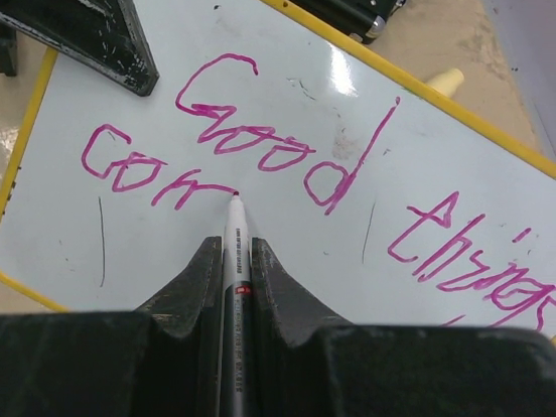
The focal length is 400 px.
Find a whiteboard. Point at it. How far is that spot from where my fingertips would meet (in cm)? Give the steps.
Where the fingertips would meet: at (237, 246), depth: about 14.9 cm
Whiteboard: at (402, 217), depth: about 19.4 cm
Ahead = object depth - fingertip depth = 19.4 - 14.9 = 4.5 cm
Right of the fingertips: about 8.1 cm
Down from the fingertips: about -0.9 cm
Total distance = sqrt(ahead^2 + right^2 + down^2) = sqrt(4.5^2 + 8.1^2 + (-0.9)^2) = 9.3 cm
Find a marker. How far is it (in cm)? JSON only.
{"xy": [237, 403], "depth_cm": 7.8}
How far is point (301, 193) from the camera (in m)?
0.20
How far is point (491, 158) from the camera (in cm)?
18.1
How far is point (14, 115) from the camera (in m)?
0.37
